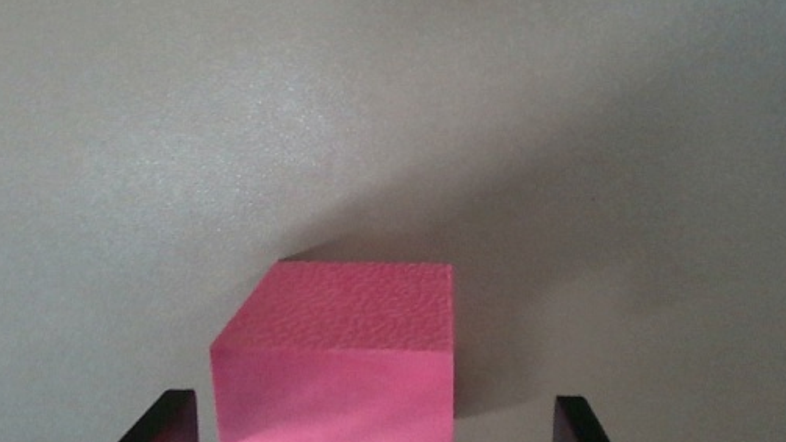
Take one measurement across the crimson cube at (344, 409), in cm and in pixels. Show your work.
True size ≈ 5.9 cm
Edge pixels: (216, 409), (452, 409)
Size in the image = 452 - 216 = 236 px
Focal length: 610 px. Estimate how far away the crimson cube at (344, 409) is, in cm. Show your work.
Depth = focal length × true size / size in the image = 610 × 5.9 / 236 = 15.2 cm
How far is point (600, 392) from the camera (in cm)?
21.1
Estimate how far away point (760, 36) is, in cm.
18.2
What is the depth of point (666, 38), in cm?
18.3
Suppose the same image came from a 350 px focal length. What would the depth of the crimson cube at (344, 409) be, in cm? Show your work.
Depth = focal length × true size / size in the image = 350 × 5.9 / 236 = 8.8 cm
